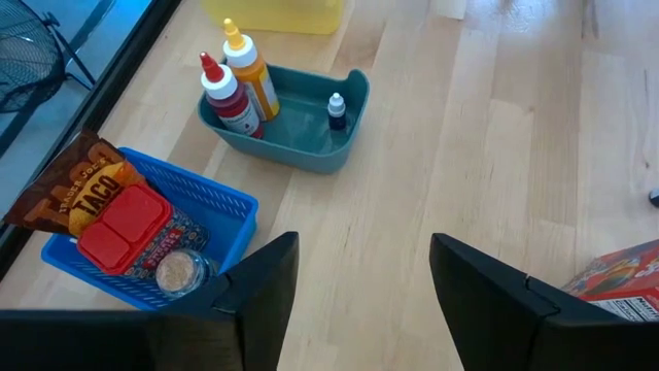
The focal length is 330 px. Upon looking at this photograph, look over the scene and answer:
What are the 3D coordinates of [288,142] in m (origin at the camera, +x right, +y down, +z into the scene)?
(-0.048, -0.050, 0.364)

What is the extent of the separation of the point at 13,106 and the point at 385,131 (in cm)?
182.4

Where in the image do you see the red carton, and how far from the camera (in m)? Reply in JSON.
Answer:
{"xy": [623, 277], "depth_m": 0.223}

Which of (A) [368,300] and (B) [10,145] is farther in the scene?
(B) [10,145]

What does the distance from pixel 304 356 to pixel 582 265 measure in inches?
10.38

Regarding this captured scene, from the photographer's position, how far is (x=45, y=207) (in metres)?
0.234

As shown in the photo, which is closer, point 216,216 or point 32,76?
point 216,216

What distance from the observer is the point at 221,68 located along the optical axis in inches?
11.07

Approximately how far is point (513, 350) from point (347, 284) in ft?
0.816

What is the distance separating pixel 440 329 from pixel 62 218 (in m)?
0.315

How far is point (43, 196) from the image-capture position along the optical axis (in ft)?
0.756

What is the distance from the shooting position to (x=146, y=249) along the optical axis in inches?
10.03

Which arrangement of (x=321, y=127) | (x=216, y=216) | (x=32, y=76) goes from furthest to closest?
(x=32, y=76), (x=321, y=127), (x=216, y=216)

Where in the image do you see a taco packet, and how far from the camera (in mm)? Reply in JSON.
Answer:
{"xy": [88, 191], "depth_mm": 256}

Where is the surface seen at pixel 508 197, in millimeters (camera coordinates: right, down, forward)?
(174, 8, 329)

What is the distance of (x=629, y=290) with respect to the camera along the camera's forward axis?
0.663 ft

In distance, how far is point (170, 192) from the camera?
0.340 meters

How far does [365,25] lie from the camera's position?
16.87 inches

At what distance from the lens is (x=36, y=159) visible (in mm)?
1365
